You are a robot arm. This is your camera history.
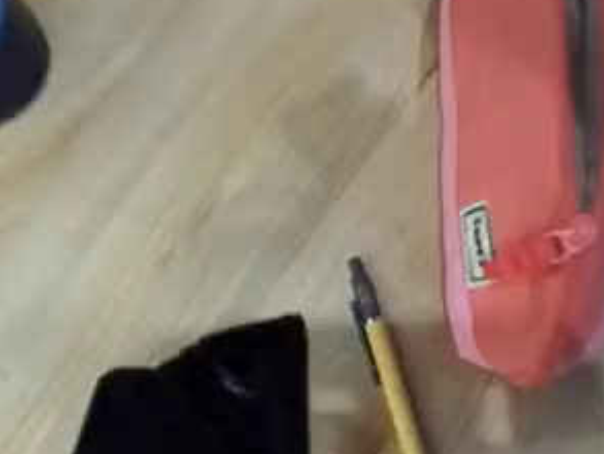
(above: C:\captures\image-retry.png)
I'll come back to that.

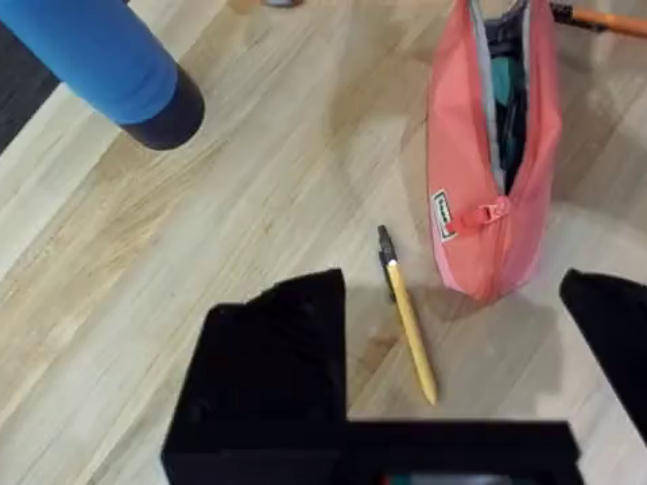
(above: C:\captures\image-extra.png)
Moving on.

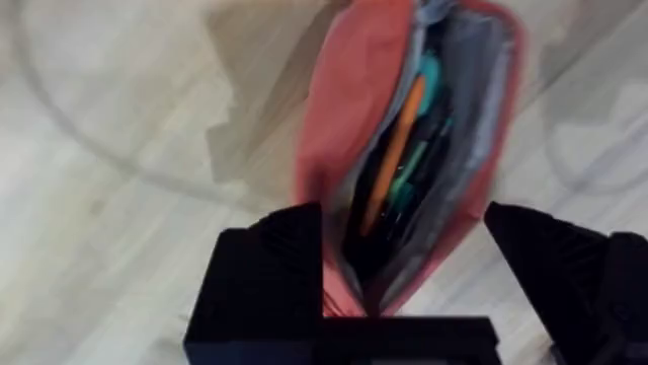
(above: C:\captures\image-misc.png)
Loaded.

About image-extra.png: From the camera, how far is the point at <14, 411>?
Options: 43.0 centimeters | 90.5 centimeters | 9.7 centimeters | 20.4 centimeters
43.0 centimeters

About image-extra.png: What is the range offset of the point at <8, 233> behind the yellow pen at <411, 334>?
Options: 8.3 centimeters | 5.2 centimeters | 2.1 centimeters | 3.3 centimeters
8.3 centimeters

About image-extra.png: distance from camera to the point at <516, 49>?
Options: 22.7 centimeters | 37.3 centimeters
37.3 centimeters

